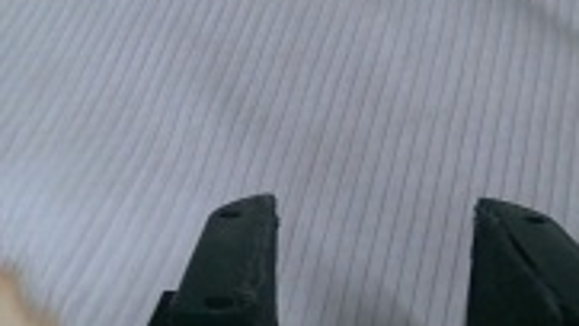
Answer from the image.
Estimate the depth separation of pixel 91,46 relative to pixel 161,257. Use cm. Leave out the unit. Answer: 3.0
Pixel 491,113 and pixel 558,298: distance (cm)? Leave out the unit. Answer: 7.7
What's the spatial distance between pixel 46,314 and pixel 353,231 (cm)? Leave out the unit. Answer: 5.7
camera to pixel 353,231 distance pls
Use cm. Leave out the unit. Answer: 12.9
